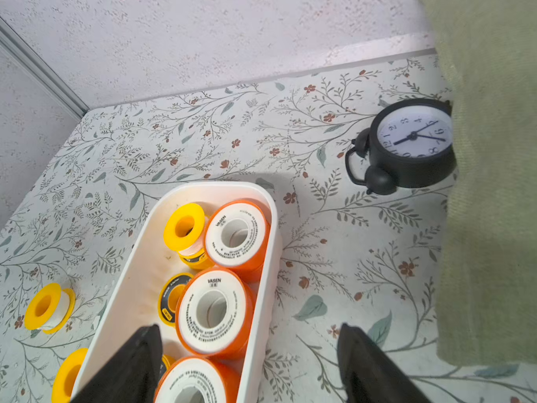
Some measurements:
If this photo were mirrored left-to-right, would the yellow sealing tape spool at pixel (42, 306) appear on the right or left of the clock? right
Which side of the yellow sealing tape spool at pixel (42, 306), right or left from the camera's view, can a gripper come in from sideways with no risk of bumping the orange spool at pixel (216, 303)? left
If I poke the clock on its left side, will it slide toward the centre of the photo? no
Suppose the image is mirrored top-to-bottom; is the yellow sealing tape spool at pixel (42, 306) then positioned higher in it than the clock? yes
